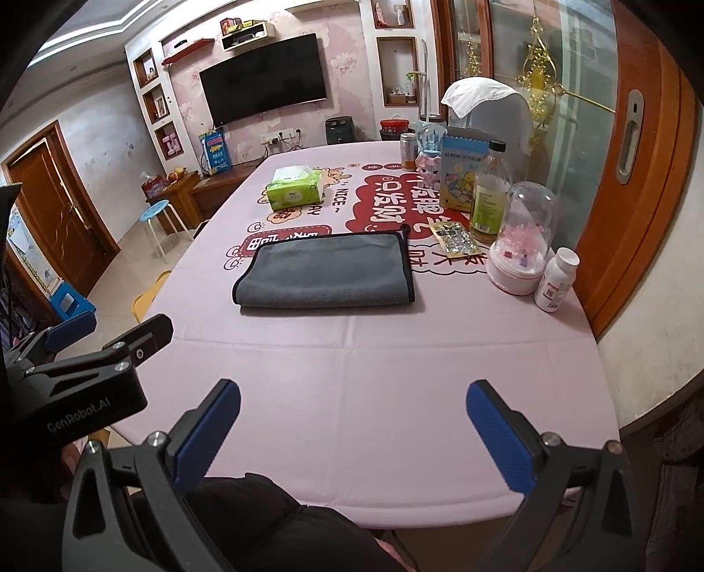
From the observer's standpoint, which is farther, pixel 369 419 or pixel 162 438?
pixel 369 419

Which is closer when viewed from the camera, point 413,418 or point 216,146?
point 413,418

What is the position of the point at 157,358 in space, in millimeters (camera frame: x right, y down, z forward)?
(-366, 106, 396)

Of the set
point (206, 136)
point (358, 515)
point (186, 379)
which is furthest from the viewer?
point (206, 136)

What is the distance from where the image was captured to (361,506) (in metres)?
0.234

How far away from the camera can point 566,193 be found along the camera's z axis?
1.863 feet

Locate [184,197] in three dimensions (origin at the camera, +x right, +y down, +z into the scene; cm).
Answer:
(-162.0, -99.6, 206.5)

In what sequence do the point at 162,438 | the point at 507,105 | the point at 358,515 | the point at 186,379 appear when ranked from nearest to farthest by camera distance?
the point at 162,438, the point at 358,515, the point at 186,379, the point at 507,105

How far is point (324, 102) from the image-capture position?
181.8 cm

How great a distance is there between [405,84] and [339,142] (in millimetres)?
758

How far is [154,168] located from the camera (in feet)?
8.985

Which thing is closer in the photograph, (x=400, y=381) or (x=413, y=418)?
(x=413, y=418)

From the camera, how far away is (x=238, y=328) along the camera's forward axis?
42.1 cm

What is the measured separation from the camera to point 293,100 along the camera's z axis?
69.10 inches

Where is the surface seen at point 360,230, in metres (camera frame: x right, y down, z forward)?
(0.012, -0.150, 0.554)

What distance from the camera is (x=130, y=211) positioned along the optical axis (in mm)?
2643

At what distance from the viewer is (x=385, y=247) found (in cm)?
49.0

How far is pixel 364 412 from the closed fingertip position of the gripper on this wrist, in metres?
0.206

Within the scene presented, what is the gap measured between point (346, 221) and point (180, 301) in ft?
1.337

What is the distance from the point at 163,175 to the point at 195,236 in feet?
3.896

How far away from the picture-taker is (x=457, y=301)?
1.324 feet

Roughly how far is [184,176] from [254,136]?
824 millimetres

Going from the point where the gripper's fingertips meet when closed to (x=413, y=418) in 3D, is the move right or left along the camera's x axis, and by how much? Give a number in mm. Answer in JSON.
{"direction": "right", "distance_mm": 70}

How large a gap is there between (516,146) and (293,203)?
62.0 cm

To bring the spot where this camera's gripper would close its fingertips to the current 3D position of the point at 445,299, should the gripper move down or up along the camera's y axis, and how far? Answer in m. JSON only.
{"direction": "up", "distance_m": 0.041}

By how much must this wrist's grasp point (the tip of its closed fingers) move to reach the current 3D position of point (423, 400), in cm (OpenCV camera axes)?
(8.5, 8.5, 18.2)

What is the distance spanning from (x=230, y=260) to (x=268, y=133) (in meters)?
2.149
